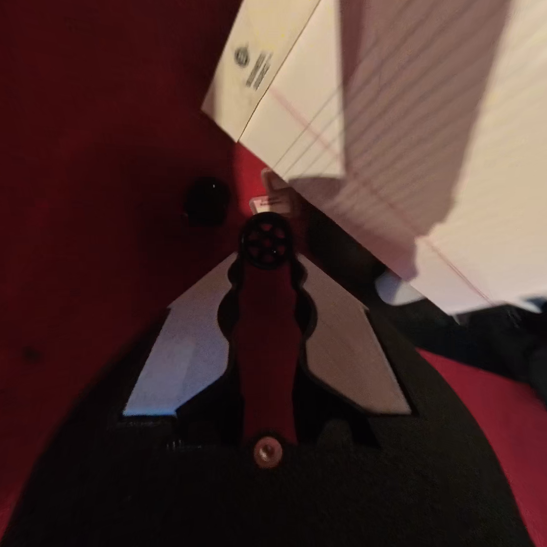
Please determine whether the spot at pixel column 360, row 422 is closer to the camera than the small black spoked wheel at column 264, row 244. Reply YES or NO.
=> YES
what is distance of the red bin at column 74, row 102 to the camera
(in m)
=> 0.071 m or so.
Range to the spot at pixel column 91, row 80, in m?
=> I'd estimate 0.072 m.
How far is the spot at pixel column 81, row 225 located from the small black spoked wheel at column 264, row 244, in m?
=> About 0.076 m.
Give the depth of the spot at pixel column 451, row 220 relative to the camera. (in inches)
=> The depth is 4.5 in.
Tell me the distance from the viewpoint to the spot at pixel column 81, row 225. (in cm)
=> Close to 7.7 cm.
